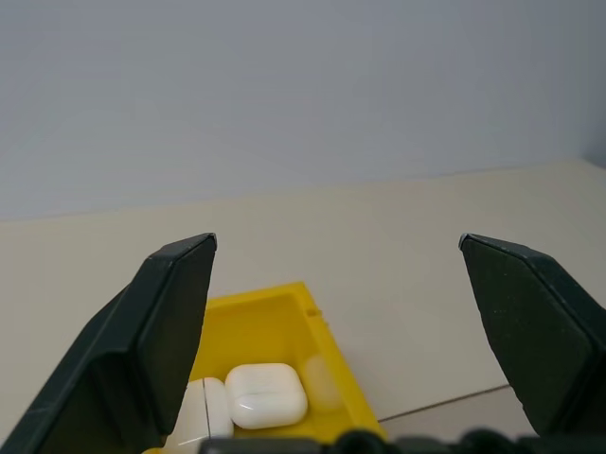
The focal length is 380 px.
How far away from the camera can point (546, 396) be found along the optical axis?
68 millimetres

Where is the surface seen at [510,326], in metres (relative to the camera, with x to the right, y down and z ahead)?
(0.044, 0.021, 0.079)

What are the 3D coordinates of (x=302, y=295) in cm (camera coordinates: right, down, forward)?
(0.0, 4.5, 24.8)

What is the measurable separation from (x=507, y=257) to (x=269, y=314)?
0.192m

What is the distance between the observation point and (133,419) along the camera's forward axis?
2.52 inches

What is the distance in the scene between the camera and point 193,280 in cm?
8.2

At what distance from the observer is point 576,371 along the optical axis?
62 mm

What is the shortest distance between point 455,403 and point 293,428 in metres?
0.113

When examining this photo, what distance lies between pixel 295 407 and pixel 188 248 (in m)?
0.178

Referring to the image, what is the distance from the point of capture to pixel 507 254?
0.081 m

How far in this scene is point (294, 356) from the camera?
0.259m

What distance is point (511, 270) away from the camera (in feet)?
0.260

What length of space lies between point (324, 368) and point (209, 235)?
13.5cm

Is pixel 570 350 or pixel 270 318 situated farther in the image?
pixel 270 318

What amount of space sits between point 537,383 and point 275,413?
0.181m

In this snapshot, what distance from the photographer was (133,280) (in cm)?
7.0

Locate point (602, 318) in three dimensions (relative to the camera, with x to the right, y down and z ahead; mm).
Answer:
(51, 15, 63)

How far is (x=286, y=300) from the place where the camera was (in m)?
0.252

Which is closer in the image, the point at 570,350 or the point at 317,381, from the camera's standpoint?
the point at 570,350

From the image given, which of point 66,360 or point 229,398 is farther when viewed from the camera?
point 229,398
